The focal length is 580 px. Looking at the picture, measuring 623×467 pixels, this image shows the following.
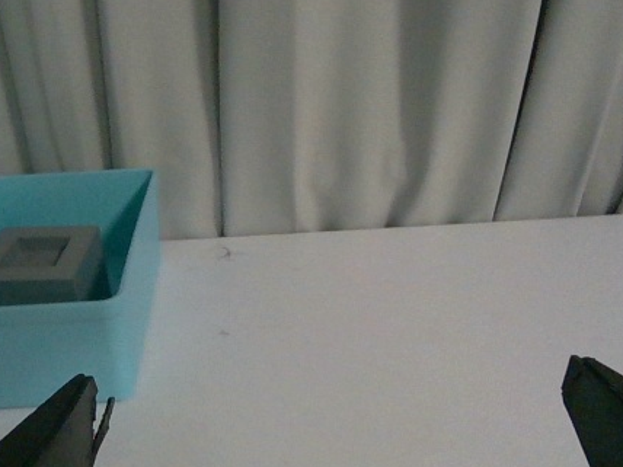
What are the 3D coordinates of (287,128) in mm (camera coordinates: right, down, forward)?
(-26, -109, 609)

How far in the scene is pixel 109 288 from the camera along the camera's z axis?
557mm

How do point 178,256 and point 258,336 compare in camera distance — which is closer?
point 258,336

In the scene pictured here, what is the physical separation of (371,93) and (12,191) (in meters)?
0.39

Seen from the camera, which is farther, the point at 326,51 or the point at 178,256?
the point at 178,256

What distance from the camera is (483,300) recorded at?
0.58m

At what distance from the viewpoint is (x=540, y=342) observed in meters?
0.53

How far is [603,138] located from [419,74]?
9.14 inches

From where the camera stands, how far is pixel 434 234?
694mm

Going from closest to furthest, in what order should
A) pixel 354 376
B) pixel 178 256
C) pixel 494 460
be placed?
pixel 494 460 → pixel 354 376 → pixel 178 256

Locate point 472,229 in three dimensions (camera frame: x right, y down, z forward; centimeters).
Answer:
(19.0, -0.5, 70.9)

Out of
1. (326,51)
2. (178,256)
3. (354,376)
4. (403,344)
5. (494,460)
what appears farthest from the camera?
(178,256)

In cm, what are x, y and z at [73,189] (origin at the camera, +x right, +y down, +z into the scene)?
(-24.8, -4.6, 58.6)

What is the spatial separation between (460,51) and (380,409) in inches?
14.06

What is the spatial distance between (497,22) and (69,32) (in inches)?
15.93

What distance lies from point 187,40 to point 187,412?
352mm

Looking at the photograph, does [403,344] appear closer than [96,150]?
Yes

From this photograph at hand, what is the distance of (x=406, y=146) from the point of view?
66.7 centimetres

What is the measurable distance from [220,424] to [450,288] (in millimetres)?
280

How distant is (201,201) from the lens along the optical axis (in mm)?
658

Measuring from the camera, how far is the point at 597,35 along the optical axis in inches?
23.26

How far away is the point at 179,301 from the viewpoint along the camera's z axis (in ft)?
1.86

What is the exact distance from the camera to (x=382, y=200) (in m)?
0.70
